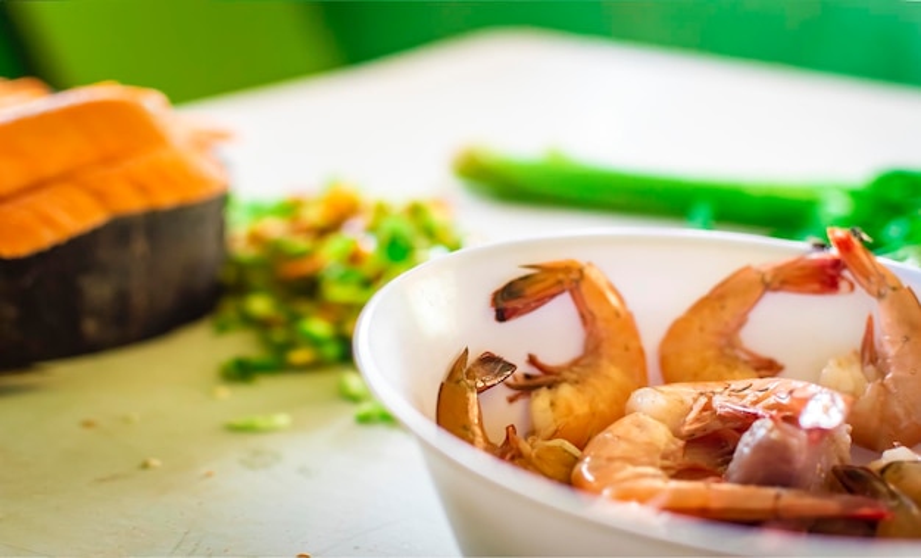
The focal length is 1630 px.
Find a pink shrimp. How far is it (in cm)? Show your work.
Position in the image: (730, 314)
Endpoints: (662, 374), (834, 255)
Size in pixels = √((834 − 662)² + (374 − 255)²) = 209 px
Physical size ≈ 5.6 cm
Distance = focal length × physical size ÷ size in pixels = 1630 × 5.6 ÷ 209 = 43.7 cm
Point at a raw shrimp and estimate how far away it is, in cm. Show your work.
Position in the image: (705, 414)
Endpoints: (584, 449), (879, 502)
Size in pixels = √((879 − 584)² + (502 − 449)²) = 300 px
Physical size ≈ 6.8 cm
Distance = focal length × physical size ÷ size in pixels = 1630 × 6.8 ÷ 300 = 36.9 cm
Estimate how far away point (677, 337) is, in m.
0.437
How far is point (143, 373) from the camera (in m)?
0.529
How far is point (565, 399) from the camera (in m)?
0.414
